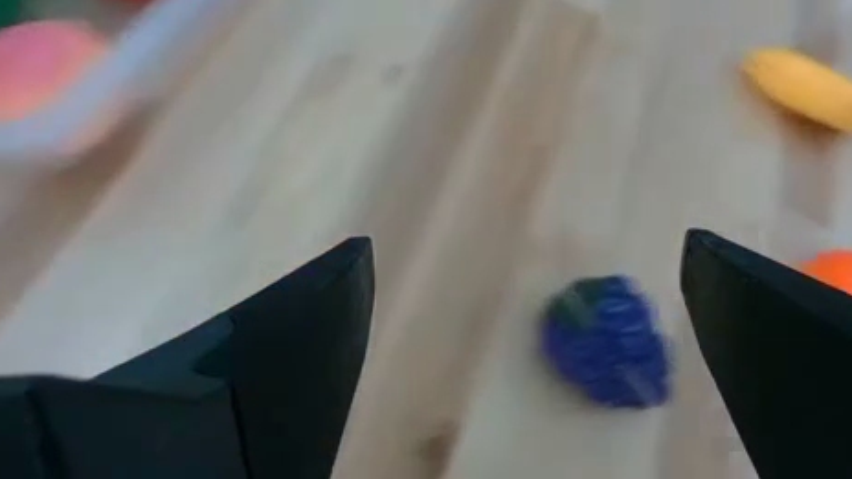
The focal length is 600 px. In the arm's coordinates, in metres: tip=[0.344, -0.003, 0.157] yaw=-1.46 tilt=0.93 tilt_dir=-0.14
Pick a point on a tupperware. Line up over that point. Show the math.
Tupperware: at (153, 39)
Where the gripper would land: (372, 396)
Offset right in the picture ~ -0.100 m
Offset up in the picture ~ 0.107 m
Picture right, in the arm's axes = (cos(yaw), sin(yaw)) = (cos(-1.46), sin(-1.46)) = (0.111, -0.994)
Picture up, in the arm's axes = (-sin(yaw), cos(yaw)) = (0.994, 0.111)
Move = offset right * picture right + offset up * picture up = -0.100 * (0.111, -0.994) + 0.107 * (0.994, 0.111) = (0.095, 0.111) m
New position = tip + move = (0.344, -0.003) + (0.095, 0.111) = (0.439, 0.108) m
Distance to move = sqrt(0.095**2 + 0.111**2) = 0.146 m
Already lined up (within 0.02 m)? 0.146 >= 0.02, so no
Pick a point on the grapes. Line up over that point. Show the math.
Grapes: at (606, 344)
Where the gripper would land: (372, 396)
Offset right in the picture ~ 0.083 m
Offset up in the picture ~ 0.017 m
Picture right, in the arm's axes = (cos(yaw), sin(yaw)) = (cos(-1.46), sin(-1.46)) = (0.111, -0.994)
Picture up, in the arm's axes = (-sin(yaw), cos(yaw)) = (0.994, 0.111)
Move = offset right * picture right + offset up * picture up = 0.083 * (0.111, -0.994) + 0.017 * (0.994, 0.111) = (0.026, -0.081) m
New position = tip + move = (0.344, -0.003) + (0.026, -0.081) = (0.370, -0.084) m
Distance to move = sqrt(0.026**2 + (-0.081)**2) = 0.085 m
Already lined up (within 0.02 m)? 0.085 >= 0.02, so no
